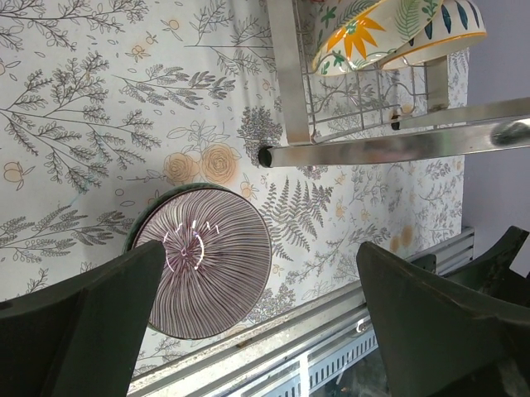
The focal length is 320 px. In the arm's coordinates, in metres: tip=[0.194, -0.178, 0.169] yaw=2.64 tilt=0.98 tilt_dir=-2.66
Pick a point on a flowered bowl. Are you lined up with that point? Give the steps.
Flowered bowl: pixel (457, 28)
Going straight down, the gripper lands at: (160, 213)
Error right in the picture ≈ 0.266 m
Error up in the picture ≈ 0.171 m
Picture right, in the arm's axes = (cos(yaw), sin(yaw)) = (cos(2.64), sin(2.64)) = (-0.877, 0.481)
Picture up, in the arm's axes = (-sin(yaw), cos(yaw)) = (-0.481, -0.877)
Move = error right · picture right + error up · picture up = 0.266 · (-0.877, 0.481) + 0.171 · (-0.481, -0.877) = (-0.316, -0.022) m
New position = tip + move = (0.194, -0.178) + (-0.316, -0.022) = (-0.122, -0.200) m
Distance to move = √((-0.316)² + (-0.022)²) = 0.317 m
Lined up (within 0.02 m)? 0.317 ≥ 0.02, so no
